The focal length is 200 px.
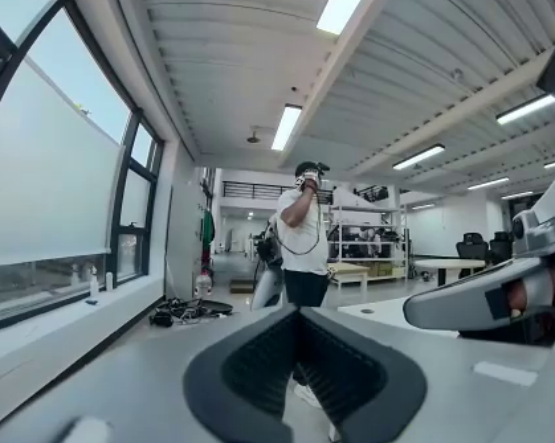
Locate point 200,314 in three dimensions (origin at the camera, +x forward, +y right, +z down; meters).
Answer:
(2.409, -0.996, 1.198)

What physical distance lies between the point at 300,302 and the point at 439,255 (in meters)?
5.353

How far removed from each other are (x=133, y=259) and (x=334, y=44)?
3616 millimetres

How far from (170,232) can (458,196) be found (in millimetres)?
6864

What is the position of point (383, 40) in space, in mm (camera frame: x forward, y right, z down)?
(1293, 961, -1693)

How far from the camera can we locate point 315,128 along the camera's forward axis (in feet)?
10.178

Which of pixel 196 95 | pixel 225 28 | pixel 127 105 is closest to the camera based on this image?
pixel 225 28

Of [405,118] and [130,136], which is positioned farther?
[405,118]

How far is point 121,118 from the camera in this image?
1.864 meters

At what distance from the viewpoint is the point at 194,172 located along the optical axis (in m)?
4.291

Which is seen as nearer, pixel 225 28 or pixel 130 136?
pixel 225 28

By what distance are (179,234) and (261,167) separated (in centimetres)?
230.6

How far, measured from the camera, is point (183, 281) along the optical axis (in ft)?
9.386

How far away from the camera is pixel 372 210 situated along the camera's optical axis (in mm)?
4451

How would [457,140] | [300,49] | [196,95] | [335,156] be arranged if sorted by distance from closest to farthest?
[300,49] → [196,95] → [457,140] → [335,156]

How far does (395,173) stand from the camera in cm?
449.9

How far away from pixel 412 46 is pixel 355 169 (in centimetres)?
345.8

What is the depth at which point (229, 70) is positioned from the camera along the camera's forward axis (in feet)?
6.251

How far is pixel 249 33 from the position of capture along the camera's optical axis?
140.8cm

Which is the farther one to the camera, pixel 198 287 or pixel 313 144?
pixel 313 144

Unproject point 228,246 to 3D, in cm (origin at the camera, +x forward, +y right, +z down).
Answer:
(519.1, -128.5, 66.3)

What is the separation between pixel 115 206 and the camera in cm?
196.0

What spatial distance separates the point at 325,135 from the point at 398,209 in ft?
8.823
